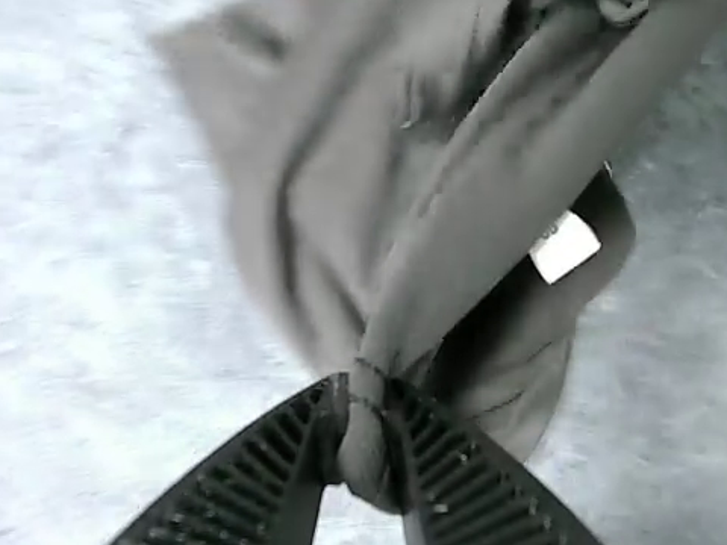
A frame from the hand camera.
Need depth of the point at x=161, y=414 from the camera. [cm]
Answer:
29.6 cm.
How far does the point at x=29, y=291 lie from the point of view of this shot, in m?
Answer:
About 0.306 m.
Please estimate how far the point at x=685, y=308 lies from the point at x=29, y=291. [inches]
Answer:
Straight line: 10.7 in.
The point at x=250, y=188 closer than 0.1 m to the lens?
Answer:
No.
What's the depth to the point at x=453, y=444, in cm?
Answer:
10.7 cm from the camera.
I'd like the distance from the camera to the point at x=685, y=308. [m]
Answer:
0.262 m from the camera.
